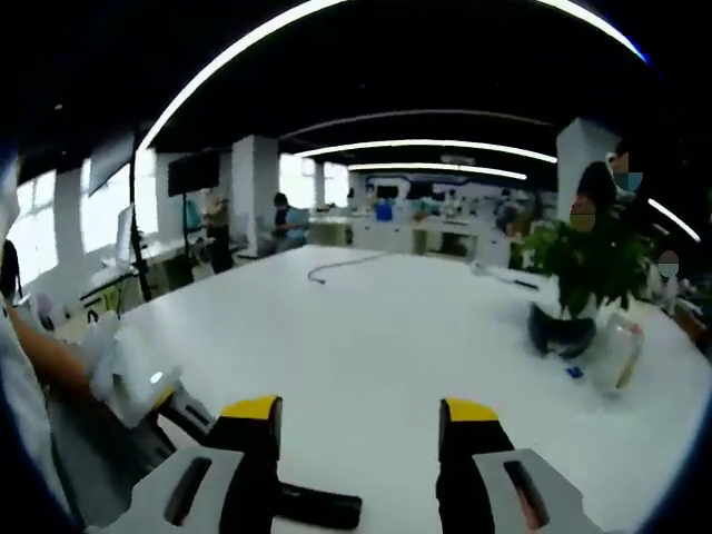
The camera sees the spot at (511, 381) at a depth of thirty-two centimetres.
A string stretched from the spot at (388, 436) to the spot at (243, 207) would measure four hundred forty-five centimetres.
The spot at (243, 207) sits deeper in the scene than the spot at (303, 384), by three hundred forty-four centimetres.
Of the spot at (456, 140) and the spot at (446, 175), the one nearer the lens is the spot at (456, 140).
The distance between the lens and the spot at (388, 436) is twenty-five centimetres.
